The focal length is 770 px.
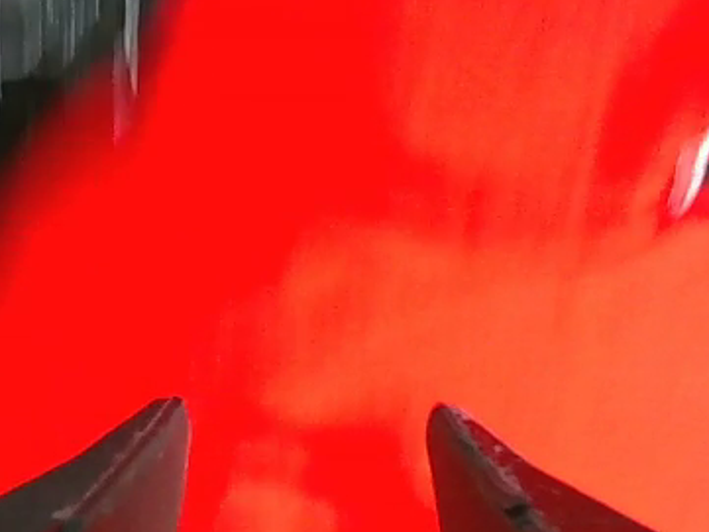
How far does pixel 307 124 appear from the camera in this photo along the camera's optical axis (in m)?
0.193

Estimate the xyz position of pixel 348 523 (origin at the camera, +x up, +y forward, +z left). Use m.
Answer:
(-0.083, 0.243, 0.002)

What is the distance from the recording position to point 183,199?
18.1 cm

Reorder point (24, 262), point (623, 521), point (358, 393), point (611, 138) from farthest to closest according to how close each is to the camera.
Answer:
point (611, 138) > point (358, 393) > point (24, 262) > point (623, 521)

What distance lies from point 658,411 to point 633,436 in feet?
0.053

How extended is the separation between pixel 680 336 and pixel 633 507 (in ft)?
0.269

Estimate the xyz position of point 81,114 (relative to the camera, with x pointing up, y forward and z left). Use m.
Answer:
(0.032, 0.163, 0.058)

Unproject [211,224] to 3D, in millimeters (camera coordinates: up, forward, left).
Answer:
(10, 187, 35)

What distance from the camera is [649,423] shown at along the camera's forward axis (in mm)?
322

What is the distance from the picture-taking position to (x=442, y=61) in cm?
21.0

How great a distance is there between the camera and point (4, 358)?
168mm

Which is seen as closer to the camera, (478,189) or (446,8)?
(446,8)

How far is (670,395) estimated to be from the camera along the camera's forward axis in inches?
12.76

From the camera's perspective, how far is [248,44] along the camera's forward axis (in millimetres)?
178

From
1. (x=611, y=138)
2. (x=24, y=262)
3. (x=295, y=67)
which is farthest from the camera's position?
(x=611, y=138)

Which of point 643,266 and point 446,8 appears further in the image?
point 643,266

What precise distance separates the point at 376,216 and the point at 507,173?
0.157 feet

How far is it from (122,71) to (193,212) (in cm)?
3.6

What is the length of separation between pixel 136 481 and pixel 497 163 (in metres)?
0.158

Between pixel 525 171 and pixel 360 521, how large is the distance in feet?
0.403

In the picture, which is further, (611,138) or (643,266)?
(643,266)

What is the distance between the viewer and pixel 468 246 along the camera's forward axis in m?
0.236

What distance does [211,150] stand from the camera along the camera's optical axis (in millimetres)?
181
